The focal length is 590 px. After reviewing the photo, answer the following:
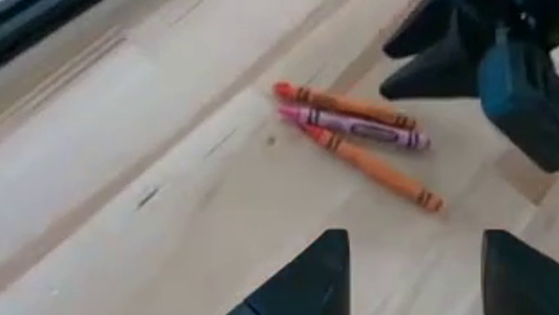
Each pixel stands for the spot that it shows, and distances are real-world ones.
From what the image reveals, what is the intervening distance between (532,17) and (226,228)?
0.609ft

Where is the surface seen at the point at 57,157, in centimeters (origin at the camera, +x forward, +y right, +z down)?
(32.5, -11.3, 0.0)

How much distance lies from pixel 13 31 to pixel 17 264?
124mm

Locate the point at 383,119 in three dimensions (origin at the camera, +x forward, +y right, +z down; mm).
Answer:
(351, 63, -23)

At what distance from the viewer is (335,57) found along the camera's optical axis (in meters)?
0.368

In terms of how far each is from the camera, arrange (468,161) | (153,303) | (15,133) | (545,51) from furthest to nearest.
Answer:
1. (468,161)
2. (15,133)
3. (153,303)
4. (545,51)

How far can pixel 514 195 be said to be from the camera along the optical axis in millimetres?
346

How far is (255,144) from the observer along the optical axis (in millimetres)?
340

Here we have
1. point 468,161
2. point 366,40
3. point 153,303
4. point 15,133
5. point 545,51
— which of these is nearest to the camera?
point 545,51

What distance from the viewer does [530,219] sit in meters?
0.340

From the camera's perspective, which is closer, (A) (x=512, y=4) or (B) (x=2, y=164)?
(A) (x=512, y=4)

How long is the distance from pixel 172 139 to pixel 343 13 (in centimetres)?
13.8

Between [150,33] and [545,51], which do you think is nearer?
[545,51]

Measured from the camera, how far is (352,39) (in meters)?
0.375

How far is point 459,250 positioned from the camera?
1.078 feet

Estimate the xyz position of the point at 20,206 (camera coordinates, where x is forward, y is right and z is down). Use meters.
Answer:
(0.313, -0.126, 0.024)

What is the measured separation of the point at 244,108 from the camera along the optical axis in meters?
0.348

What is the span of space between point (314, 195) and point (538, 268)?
0.252 metres

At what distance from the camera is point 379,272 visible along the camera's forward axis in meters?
0.319

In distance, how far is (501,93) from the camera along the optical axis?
215mm

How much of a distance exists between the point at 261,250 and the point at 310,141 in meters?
0.070

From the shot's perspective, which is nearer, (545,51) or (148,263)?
(545,51)

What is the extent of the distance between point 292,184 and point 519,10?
5.99 inches
